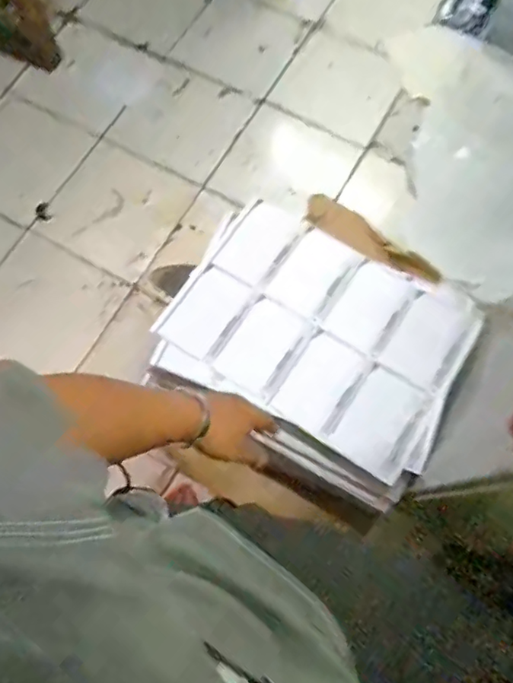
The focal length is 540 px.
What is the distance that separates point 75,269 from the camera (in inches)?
45.97

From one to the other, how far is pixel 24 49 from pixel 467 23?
1.068 m

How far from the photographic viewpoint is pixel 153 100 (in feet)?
4.182

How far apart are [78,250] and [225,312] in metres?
0.508

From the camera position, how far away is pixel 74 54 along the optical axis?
4.207ft

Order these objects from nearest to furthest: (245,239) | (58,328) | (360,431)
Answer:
(360,431), (245,239), (58,328)

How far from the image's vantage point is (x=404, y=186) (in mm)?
1230

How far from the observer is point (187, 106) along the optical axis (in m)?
1.278

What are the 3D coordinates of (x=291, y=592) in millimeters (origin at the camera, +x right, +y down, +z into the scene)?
(32, 227, 486)

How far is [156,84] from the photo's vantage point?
4.205ft

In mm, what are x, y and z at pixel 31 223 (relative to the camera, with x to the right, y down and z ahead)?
(-504, -263, 1202)

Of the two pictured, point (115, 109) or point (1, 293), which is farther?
point (115, 109)

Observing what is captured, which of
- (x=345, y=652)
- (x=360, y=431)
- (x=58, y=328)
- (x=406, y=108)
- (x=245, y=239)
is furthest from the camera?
(x=406, y=108)

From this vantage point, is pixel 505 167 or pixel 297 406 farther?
pixel 505 167

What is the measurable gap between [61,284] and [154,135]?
41.9 cm

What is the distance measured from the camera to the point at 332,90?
1.266 meters

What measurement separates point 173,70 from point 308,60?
326 millimetres

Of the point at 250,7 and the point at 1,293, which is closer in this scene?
the point at 1,293

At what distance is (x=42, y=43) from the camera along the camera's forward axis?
128.2cm

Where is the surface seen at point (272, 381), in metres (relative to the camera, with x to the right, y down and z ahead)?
(0.024, 0.062, 0.828)

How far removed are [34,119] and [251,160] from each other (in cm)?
50.7

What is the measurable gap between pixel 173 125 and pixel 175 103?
0.058 metres

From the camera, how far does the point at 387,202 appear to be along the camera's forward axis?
122.3 centimetres
